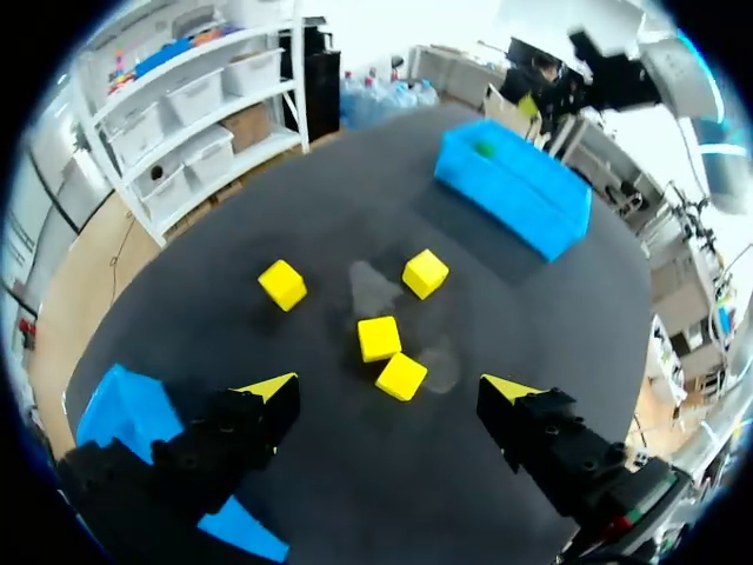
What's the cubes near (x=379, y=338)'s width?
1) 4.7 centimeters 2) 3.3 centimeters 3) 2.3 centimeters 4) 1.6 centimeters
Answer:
2
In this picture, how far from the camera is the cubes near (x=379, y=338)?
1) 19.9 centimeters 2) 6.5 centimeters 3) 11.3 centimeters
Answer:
1
